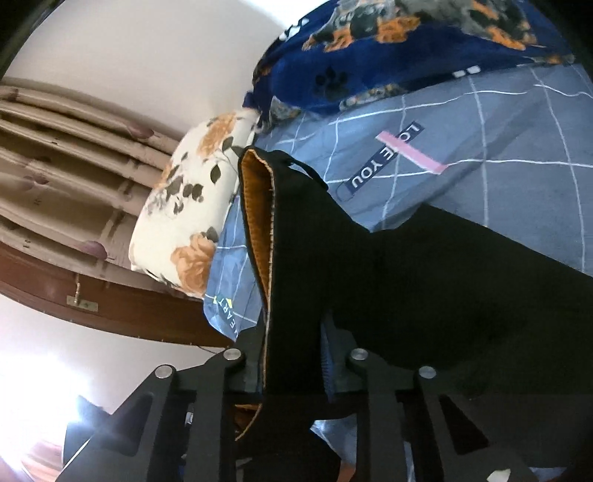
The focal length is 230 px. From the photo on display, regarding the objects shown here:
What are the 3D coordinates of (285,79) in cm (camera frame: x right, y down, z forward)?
(-2.0, -35.0, 36.6)

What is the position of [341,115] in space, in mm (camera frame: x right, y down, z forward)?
(83, -250, 356)

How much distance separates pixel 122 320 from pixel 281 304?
1170 millimetres

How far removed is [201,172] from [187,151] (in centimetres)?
17.4

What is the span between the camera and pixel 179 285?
1.995 ft

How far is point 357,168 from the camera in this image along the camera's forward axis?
0.309 metres

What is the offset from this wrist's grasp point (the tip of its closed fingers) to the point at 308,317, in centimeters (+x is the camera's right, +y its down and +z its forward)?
(0.5, -0.8, -3.0)

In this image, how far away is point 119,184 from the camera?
0.715 m

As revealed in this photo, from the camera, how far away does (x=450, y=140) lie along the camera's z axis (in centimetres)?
20.7

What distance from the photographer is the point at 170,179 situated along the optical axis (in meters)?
0.666

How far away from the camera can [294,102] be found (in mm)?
389

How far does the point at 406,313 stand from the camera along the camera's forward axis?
185mm

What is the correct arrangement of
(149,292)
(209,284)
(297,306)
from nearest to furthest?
(297,306) → (209,284) → (149,292)

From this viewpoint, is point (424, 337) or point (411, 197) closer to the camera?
point (424, 337)

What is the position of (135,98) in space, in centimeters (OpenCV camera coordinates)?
(-65.1, -62.6, 59.5)

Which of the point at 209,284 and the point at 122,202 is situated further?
the point at 122,202

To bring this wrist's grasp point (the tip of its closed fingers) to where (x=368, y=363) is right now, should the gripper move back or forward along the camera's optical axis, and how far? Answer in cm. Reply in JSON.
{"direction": "back", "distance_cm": 5.8}

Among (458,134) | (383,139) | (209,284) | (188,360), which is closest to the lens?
(458,134)

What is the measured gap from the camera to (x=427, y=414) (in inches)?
1.81

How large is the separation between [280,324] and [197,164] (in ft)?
2.251

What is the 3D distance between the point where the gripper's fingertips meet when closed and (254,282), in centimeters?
27.8

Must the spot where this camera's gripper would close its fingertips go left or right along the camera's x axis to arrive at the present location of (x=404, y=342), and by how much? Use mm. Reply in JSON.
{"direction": "right", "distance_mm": 96}

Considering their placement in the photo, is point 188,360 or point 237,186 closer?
point 237,186

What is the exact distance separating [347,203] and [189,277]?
48.1cm

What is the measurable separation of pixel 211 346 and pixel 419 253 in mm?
1280

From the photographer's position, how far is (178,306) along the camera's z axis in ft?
3.537

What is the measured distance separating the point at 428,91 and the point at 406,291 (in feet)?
0.963
